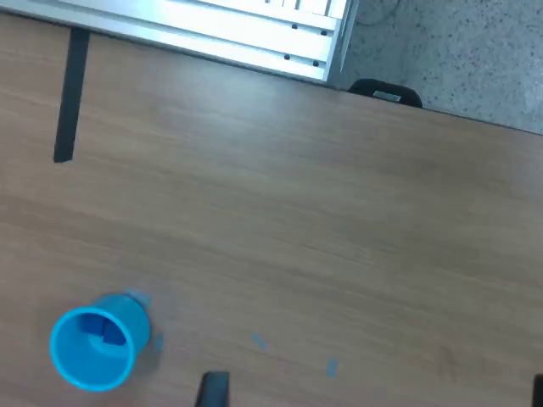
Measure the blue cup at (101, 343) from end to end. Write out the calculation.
Actual size: about 9.5 cm
Opposite edges: (86, 306), (119, 384)
Size in the image = sqrt((119 - 86)^2 + (384 - 306)^2) = 85 px
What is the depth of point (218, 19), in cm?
52.4
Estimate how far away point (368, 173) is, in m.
0.585
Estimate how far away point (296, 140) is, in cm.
59.0
